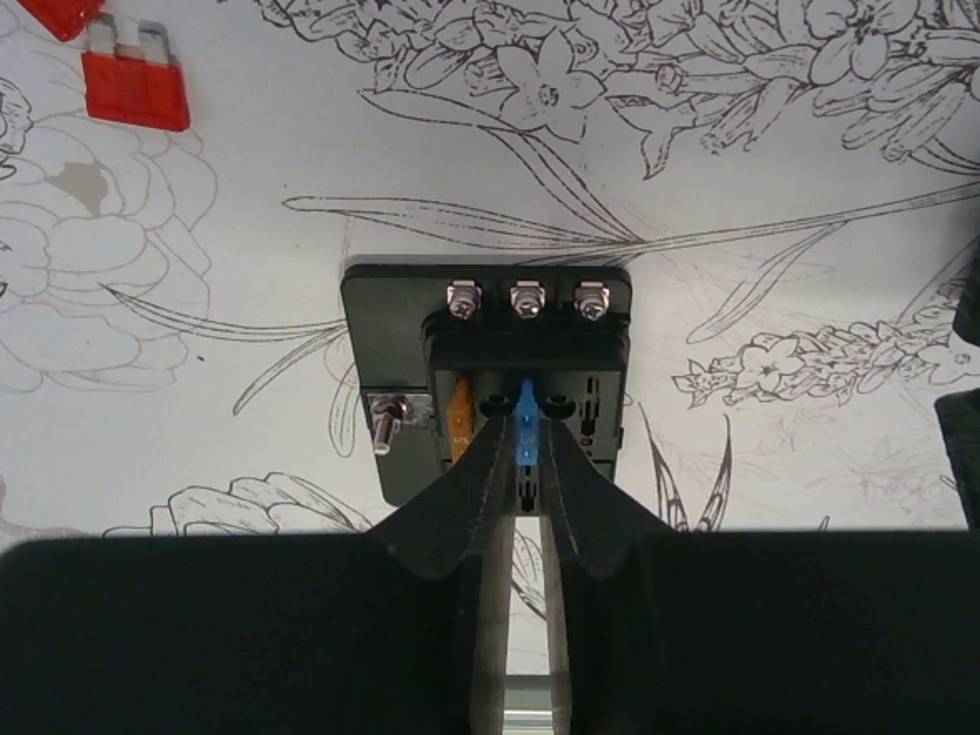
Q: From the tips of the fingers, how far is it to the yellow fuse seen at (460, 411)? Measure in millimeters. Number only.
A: 13
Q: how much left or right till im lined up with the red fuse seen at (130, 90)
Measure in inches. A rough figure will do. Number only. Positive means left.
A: 3
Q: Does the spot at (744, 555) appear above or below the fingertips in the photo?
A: below
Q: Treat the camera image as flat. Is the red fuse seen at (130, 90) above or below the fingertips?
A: above
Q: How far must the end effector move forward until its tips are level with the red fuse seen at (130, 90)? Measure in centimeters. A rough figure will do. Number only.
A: 4
